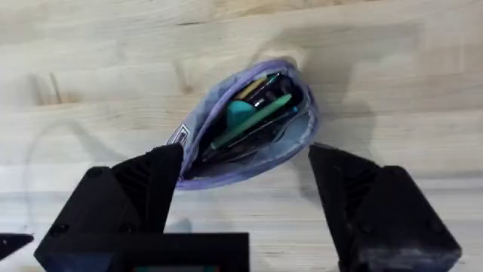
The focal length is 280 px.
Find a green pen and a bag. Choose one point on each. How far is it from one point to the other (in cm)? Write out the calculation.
Green pen: pixel (277, 104), depth ≈ 31.8 cm
Bag: pixel (215, 174), depth ≈ 30.0 cm
Gap across the image ≈ 10.4 cm
Depth gap = 31.8 − 30.0 = 1.8 cm
Straight-line distance = √(gap across the image² + depth gap²) = √(10.4² + 1.8²) = 10.6 cm
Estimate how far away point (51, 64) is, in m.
0.398
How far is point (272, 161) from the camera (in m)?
0.307
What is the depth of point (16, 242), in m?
0.238
